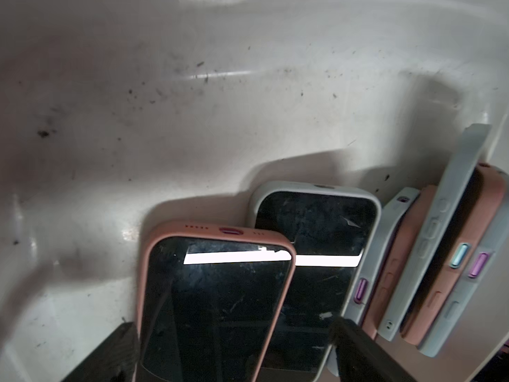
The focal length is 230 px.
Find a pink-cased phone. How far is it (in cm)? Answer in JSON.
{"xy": [493, 186], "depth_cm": 14.8}
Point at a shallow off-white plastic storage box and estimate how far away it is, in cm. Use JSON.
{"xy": [100, 114], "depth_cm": 8.1}
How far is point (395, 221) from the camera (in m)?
0.14
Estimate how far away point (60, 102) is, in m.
0.07
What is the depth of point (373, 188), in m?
0.16
